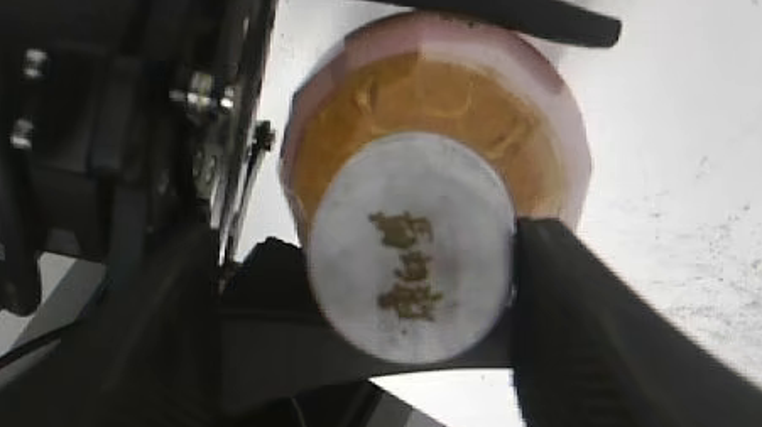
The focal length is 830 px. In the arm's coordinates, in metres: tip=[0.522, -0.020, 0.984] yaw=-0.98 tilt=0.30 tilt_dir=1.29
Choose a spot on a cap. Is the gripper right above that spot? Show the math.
Cap: pixel (409, 252)
Spot straight below the gripper: (367, 284)
Error right in the picture: about 0.008 m
Error up in the picture: about 0.008 m
Picture right, in the arm's axes = (cos(yaw), sin(yaw)) = (cos(-0.98), sin(-0.98)) = (0.557, -0.830)
Picture up, in the arm's axes = (-sin(yaw), cos(yaw)) = (0.830, 0.557)
Move = error right * picture right + error up * picture up = 0.008 * (0.557, -0.830) + 0.008 * (0.830, 0.557) = (0.011, -0.002) m
New position = tip + move = (0.522, -0.020) + (0.011, -0.002) = (0.533, -0.022) m
Length of the move = sqrt(0.011^2 + (-0.002)^2) = 0.011 m
Lined up (within 0.02 m)? 0.011 < 0.02, so yes
